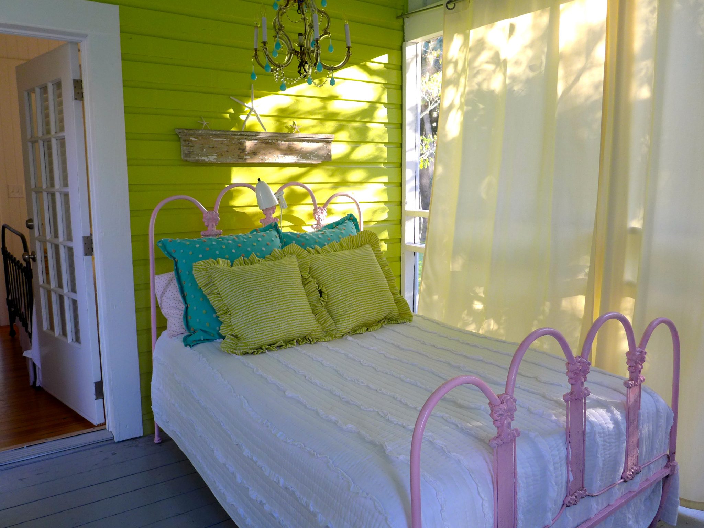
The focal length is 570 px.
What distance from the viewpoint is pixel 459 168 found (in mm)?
3301

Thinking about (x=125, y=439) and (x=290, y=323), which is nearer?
(x=290, y=323)

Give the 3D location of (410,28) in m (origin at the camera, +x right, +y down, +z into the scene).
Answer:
(0.38, -1.56, 3.75)

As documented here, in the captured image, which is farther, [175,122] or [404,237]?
[404,237]

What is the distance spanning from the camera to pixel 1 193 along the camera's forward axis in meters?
5.24

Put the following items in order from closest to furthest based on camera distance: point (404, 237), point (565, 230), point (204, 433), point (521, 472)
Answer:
1. point (521, 472)
2. point (204, 433)
3. point (565, 230)
4. point (404, 237)

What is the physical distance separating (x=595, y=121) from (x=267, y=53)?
5.06 ft

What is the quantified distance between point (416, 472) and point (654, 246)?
5.48 feet

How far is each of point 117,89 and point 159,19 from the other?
44cm

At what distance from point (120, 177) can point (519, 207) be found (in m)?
2.03

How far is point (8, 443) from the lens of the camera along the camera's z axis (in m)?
2.96

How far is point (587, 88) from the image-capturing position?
2.62 m

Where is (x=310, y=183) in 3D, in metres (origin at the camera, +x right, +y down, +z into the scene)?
(-0.26, -0.50, 3.52)

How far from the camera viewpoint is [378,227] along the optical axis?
3.87 metres

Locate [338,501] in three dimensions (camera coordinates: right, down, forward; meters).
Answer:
(-0.03, 0.60, 1.43)

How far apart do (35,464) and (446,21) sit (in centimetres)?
320

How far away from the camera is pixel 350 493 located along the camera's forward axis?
4.63 feet

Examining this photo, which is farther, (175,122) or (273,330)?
(175,122)

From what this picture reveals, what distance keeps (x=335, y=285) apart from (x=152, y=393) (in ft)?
3.42

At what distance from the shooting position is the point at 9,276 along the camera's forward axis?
470 centimetres

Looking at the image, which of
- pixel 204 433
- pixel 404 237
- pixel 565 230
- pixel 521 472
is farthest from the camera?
pixel 404 237

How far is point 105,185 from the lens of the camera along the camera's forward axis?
9.12ft

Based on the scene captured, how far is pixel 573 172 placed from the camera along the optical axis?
2.71 meters
